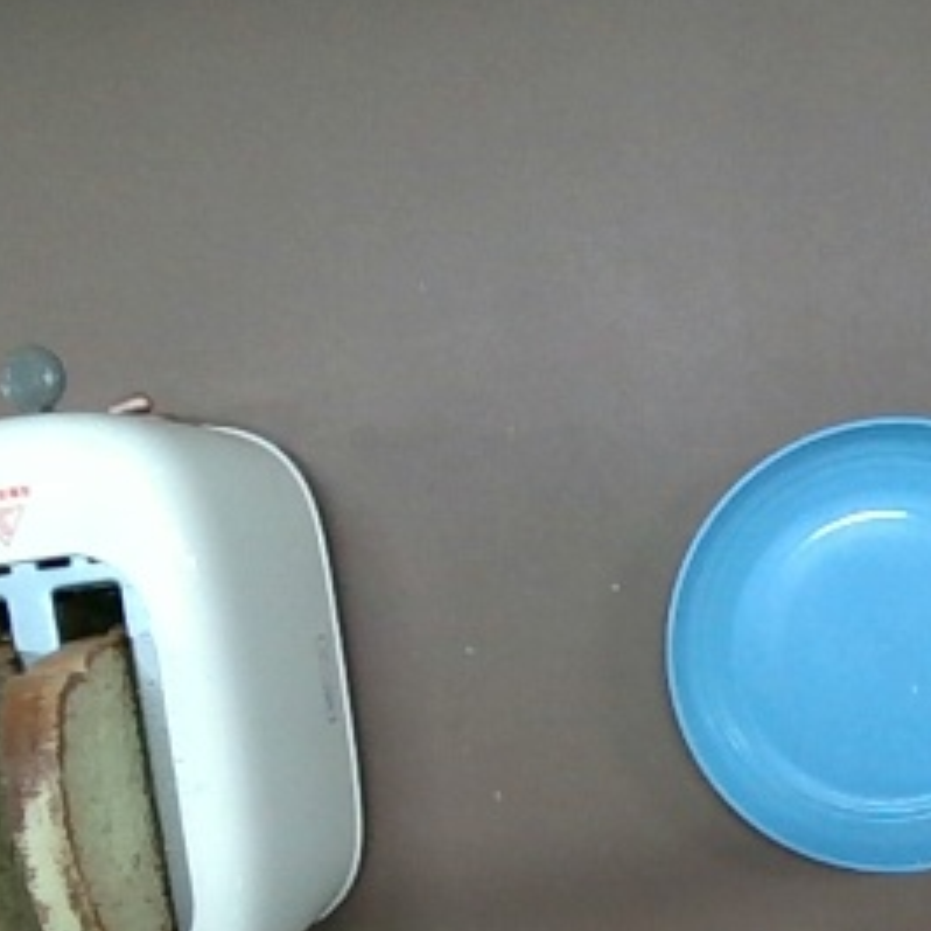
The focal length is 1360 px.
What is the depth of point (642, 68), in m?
0.594
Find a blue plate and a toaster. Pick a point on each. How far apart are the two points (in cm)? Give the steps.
Blue plate: at (897, 624), depth: about 60.8 cm
Toaster: at (33, 530), depth: about 46.5 cm
Difference in the image plane: about 32.8 cm
Depth difference = 60.8 - 46.5 = 14.3 cm
Total distance = sqrt(difference in the image plane^2 + depth difference^2) = sqrt(32.8^2 + 14.3^2) = 35.8 cm
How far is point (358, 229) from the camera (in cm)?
60.8
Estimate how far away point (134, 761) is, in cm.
47.3
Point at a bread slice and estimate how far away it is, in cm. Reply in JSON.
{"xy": [75, 747], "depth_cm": 42.5}
